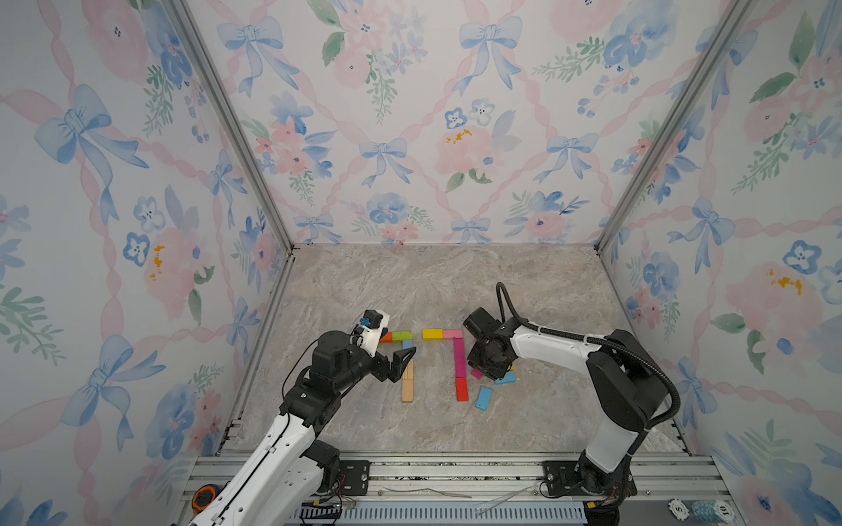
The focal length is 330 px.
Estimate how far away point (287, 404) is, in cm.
55.2
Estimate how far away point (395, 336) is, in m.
0.984
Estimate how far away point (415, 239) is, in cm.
125.7
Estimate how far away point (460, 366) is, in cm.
93.7
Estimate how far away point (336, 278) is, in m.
1.140
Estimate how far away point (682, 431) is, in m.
0.875
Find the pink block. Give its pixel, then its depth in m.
(448, 334), 0.991 m
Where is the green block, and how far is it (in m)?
(397, 336), 0.983 m
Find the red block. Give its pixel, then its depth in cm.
(462, 393), 88.6 cm
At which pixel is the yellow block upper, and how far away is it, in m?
(428, 334), 0.989 m
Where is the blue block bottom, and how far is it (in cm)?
(483, 401), 86.6 cm
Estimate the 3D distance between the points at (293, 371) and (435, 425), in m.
0.398
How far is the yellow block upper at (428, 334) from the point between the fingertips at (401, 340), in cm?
23.3
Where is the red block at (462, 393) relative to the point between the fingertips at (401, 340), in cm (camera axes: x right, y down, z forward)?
15.8, 16.5, 12.0
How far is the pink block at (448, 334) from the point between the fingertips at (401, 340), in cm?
25.9
